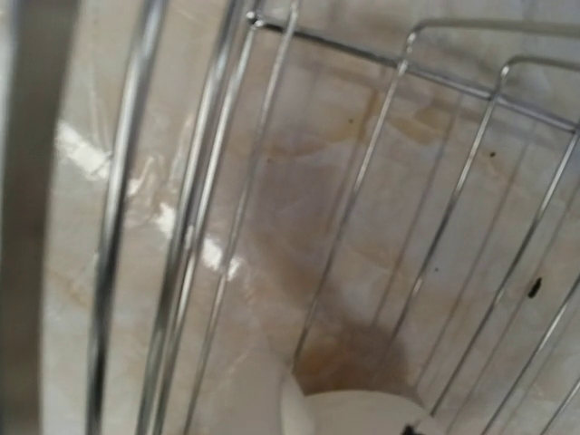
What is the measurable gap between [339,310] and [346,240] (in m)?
0.029

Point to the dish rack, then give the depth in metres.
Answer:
(355, 190), 0.157 metres

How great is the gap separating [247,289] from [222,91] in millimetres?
71

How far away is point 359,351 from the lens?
0.182 m

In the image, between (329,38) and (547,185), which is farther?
(547,185)

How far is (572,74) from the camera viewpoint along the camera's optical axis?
0.476 feet

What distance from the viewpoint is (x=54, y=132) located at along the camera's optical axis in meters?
0.143

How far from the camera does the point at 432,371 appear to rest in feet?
0.617

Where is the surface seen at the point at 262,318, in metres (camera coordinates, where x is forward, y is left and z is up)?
(0.173, 0.009, -0.038)

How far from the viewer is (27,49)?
0.132 meters

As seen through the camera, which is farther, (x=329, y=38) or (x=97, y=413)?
(x=97, y=413)

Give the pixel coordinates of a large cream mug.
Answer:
[362,412]

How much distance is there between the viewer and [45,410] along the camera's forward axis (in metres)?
0.186

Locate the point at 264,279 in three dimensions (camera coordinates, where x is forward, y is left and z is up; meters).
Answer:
(0.167, 0.008, -0.022)

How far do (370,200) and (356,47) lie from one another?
0.170 ft

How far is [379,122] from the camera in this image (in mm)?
149

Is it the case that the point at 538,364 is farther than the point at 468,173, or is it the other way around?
the point at 538,364

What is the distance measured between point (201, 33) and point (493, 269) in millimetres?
137

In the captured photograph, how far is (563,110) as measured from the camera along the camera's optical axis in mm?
150
